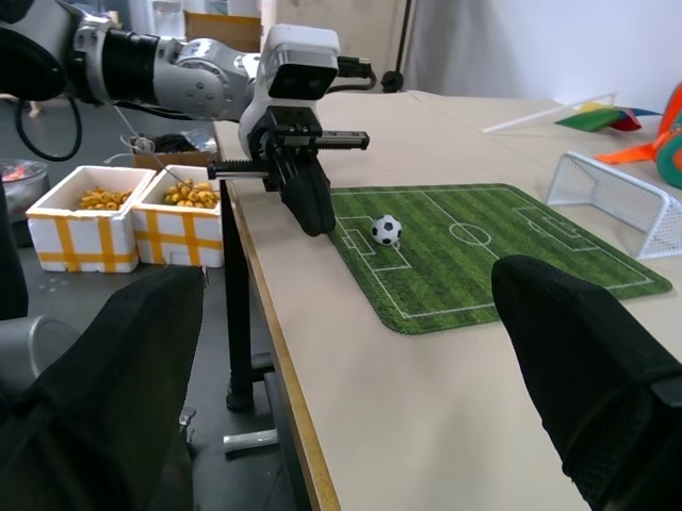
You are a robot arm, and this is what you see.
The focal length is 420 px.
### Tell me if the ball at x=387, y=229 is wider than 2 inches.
nope

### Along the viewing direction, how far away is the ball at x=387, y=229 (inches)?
11.9 inches

